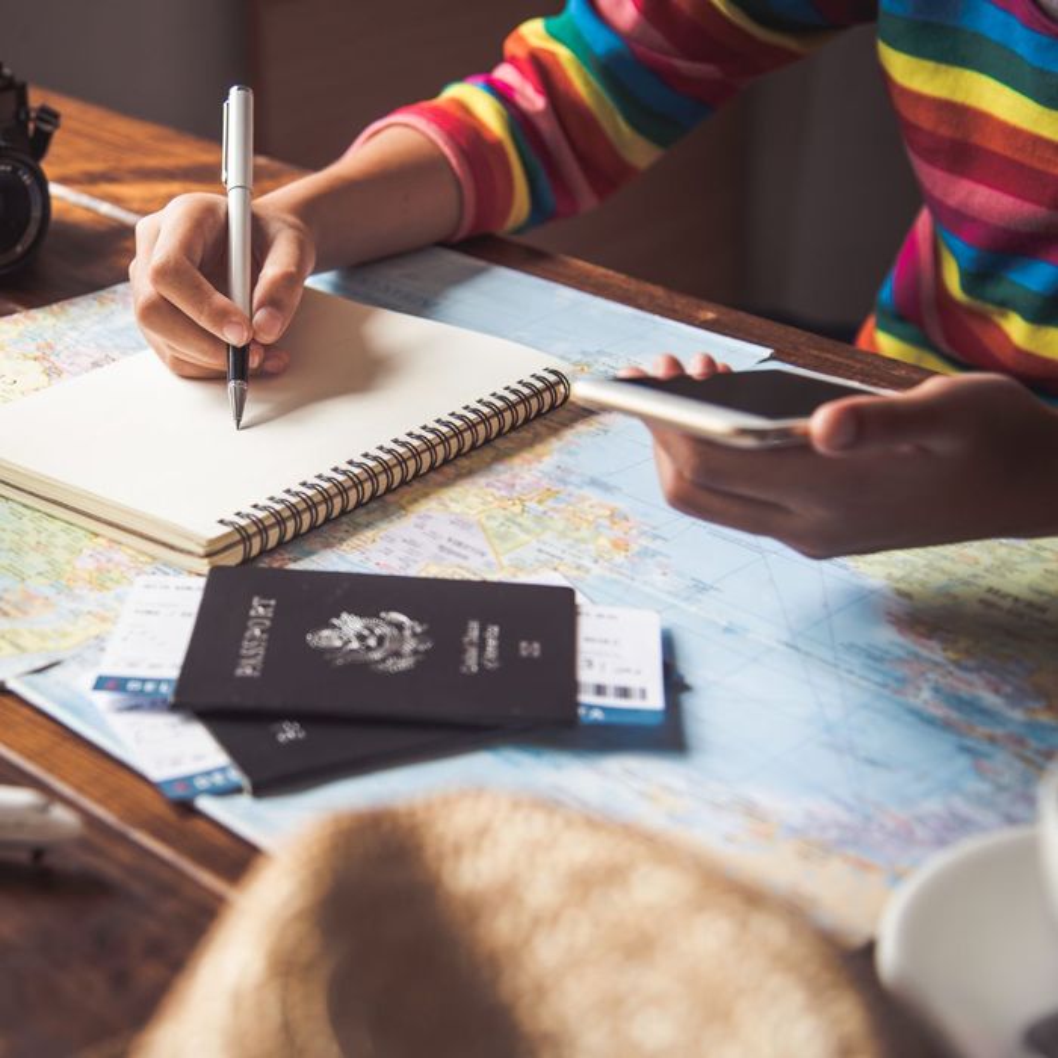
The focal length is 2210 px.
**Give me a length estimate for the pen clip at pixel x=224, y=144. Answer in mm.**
36

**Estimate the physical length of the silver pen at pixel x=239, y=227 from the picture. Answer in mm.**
144

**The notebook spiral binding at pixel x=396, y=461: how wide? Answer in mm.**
16

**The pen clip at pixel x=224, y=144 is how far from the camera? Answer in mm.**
938

